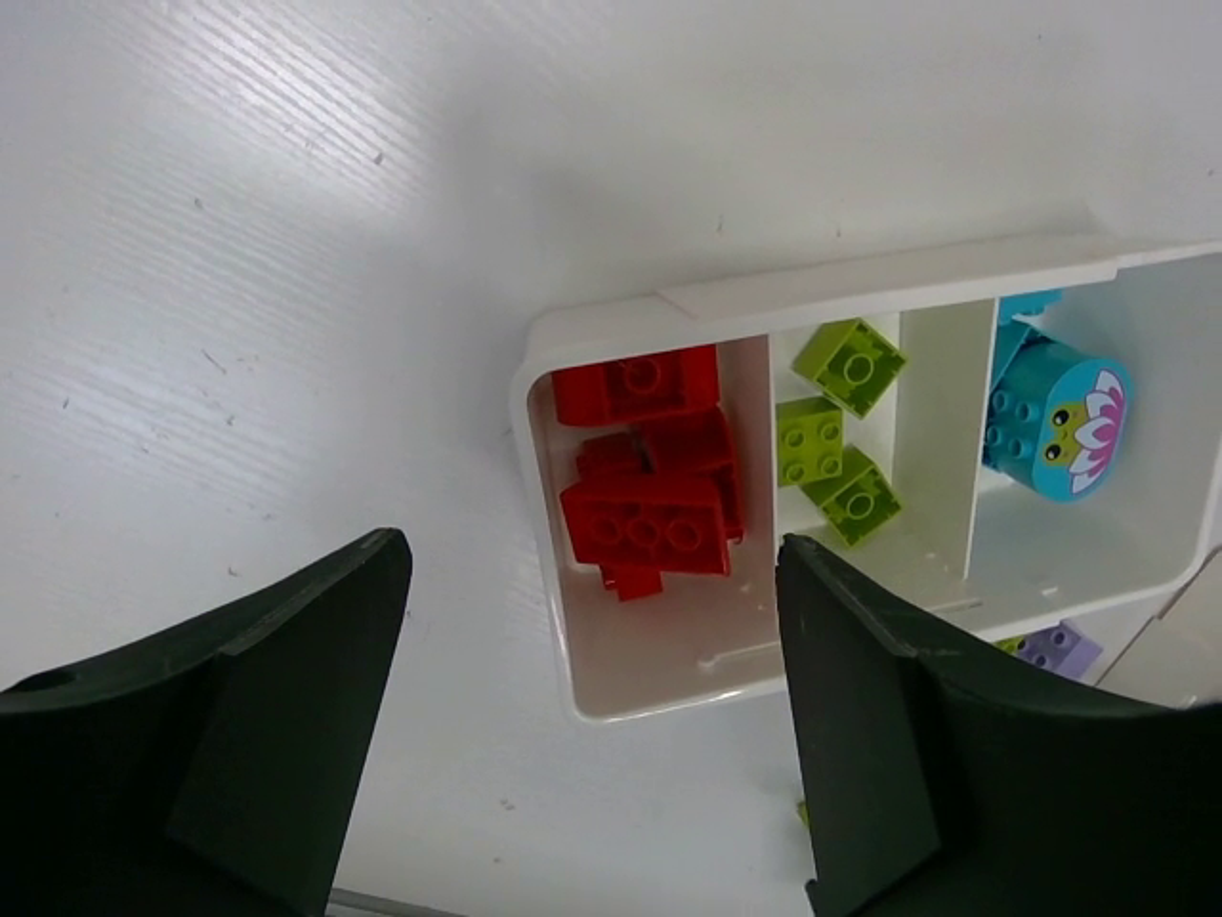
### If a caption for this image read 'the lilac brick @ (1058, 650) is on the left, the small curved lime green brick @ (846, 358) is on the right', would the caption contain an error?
yes

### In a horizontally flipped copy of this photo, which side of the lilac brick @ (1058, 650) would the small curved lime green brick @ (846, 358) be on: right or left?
right

